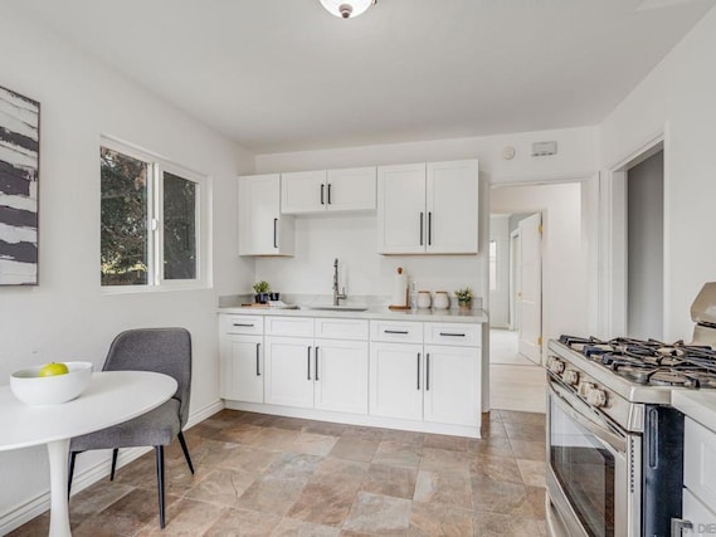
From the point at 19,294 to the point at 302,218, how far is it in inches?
90.0

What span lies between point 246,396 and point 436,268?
6.61 ft

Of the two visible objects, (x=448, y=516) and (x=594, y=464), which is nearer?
(x=594, y=464)

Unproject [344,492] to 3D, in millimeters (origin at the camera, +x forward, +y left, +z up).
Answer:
(2079, 76, -1249)

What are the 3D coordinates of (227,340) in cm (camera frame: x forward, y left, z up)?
(326, 114, -62)

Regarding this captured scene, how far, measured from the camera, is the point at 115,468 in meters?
2.24

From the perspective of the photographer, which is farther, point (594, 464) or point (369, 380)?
point (369, 380)

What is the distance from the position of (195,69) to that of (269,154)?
5.17ft

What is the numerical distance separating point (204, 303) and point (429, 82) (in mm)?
2396

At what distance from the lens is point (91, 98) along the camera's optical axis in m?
2.16

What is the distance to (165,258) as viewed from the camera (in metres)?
2.80

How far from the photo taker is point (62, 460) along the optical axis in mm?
1398

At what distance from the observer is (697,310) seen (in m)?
1.55

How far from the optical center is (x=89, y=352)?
7.01ft

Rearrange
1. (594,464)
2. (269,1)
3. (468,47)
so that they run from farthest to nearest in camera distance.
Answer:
(468,47)
(269,1)
(594,464)

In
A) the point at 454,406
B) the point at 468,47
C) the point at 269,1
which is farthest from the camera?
the point at 454,406

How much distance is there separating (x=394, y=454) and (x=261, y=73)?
260cm

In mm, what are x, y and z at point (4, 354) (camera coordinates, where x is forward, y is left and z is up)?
(1737, 1627, -394)

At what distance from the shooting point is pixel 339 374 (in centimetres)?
298

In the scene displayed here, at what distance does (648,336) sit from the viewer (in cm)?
317

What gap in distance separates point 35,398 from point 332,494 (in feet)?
4.81

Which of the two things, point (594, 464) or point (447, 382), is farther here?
point (447, 382)

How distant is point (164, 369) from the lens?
7.25 ft
